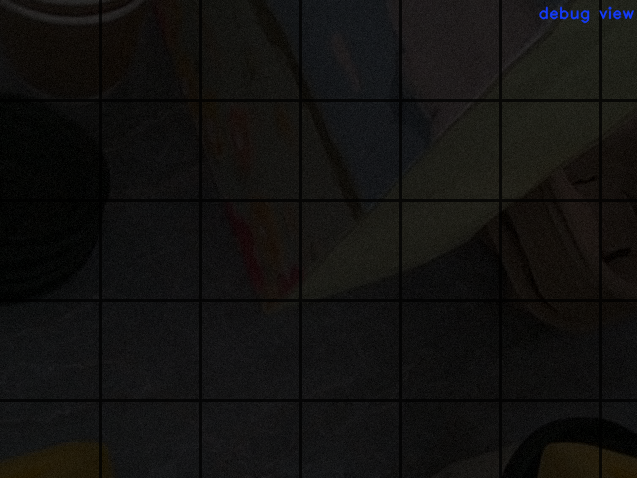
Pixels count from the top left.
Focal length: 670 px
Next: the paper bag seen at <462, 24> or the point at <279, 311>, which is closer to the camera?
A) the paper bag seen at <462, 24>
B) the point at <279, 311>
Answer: A) the paper bag seen at <462, 24>
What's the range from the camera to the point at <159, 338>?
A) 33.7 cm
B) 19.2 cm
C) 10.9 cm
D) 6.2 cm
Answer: A) 33.7 cm
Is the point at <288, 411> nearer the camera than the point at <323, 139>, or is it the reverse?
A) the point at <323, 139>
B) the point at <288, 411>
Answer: A) the point at <323, 139>
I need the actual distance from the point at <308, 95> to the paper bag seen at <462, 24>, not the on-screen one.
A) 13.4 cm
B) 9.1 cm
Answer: B) 9.1 cm
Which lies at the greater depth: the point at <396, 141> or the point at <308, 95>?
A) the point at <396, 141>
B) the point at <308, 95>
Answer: B) the point at <308, 95>
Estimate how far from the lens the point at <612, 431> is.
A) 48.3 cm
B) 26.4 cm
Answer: B) 26.4 cm
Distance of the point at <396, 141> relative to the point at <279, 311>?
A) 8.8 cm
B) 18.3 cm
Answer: B) 18.3 cm
